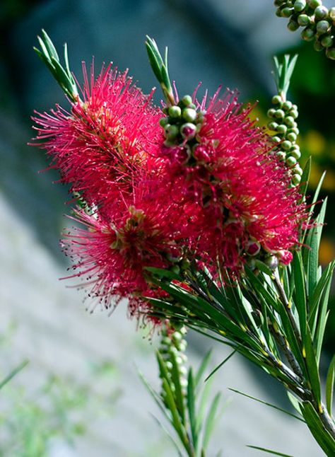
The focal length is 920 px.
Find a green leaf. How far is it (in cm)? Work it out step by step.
Position in the image: (300, 293)
Opposite edges: (297, 252), (303, 343)
Span in pixels = √((303 - 297)² + (343 - 252)²) = 91 px
Real span ≈ 4.0 cm
Distance from the camera = focal length × real span / span in pixels = 920 × 4.0 / 91 = 40.4 cm
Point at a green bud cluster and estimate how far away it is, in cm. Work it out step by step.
Position in the image: (285, 135)
Opposite edges: (278, 95), (295, 184)
Span in pixels = √((295 - 278)² + (184 - 95)²) = 91 px
Real span ≈ 4.3 cm
Distance from the camera = focal length × real span / span in pixels = 920 × 4.3 / 91 = 43.5 cm
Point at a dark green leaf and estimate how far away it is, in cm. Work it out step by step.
Position in the image: (191, 407)
Opposite edges: (189, 368), (196, 449)
Span in pixels = √((196 - 189)² + (449 - 368)²) = 81 px
Real span ≈ 4.4 cm
Distance from the camera = focal length × real span / span in pixels = 920 × 4.4 / 81 = 50.0 cm
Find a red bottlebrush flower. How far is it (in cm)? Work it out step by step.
Position in the image: (230, 184)
Opposite edges: (189, 101), (285, 264)
Span in pixels = √((285 - 189)² + (264 - 101)²) = 189 px
Real span ≈ 7.8 cm
Distance from the camera = focal length × real span / span in pixels = 920 × 7.8 / 189 = 38.0 cm
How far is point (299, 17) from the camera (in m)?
0.392
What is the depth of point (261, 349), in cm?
40.2
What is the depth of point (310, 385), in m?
0.392
